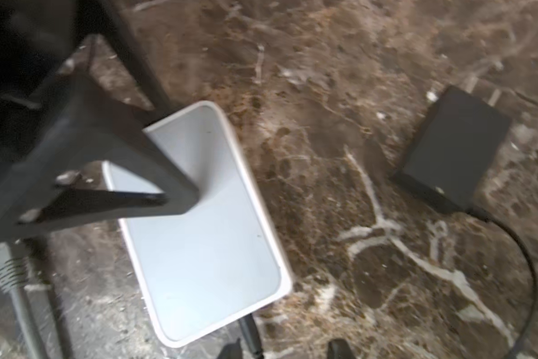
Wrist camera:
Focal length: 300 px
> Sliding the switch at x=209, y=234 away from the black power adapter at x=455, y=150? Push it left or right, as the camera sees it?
left
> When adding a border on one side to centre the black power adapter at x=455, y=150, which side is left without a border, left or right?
left
